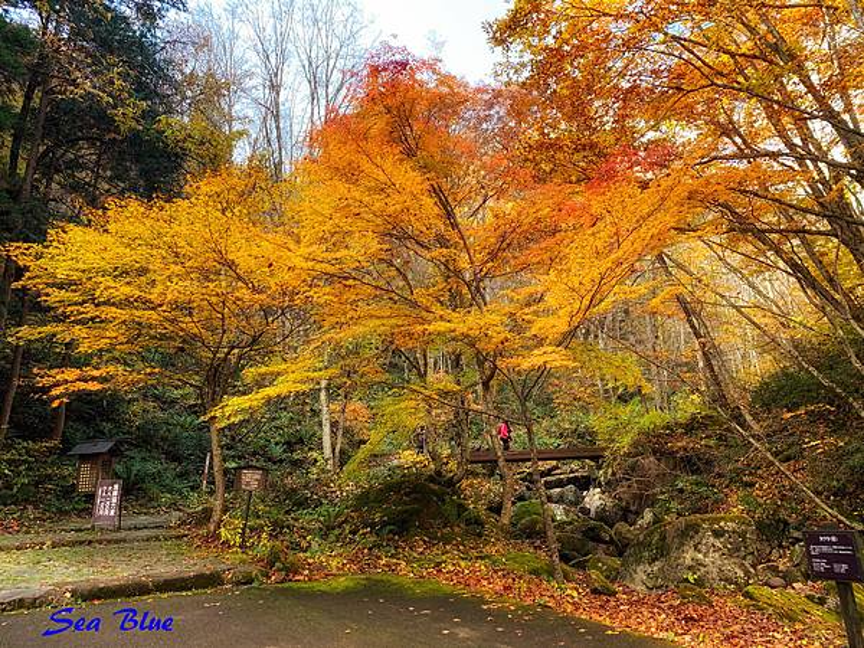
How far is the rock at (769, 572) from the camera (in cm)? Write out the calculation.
Edges: (756, 572), (779, 572)
True span ≈ 35.3 cm
Span in the image = 779 - 756 = 23 px
Focal length ≈ 500 px
Depth = focal length × true span / span in the image = 500 × 35.3 / 23 = 767.4 cm
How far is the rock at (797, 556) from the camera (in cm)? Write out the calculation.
Edges: (798, 542), (799, 568)
True span ≈ 39.3 cm
Span in the image = √((799 - 798)² + (568 - 542)²) = 26 px
Depth = focal length × true span / span in the image = 500 × 39.3 / 26 = 755.8 cm
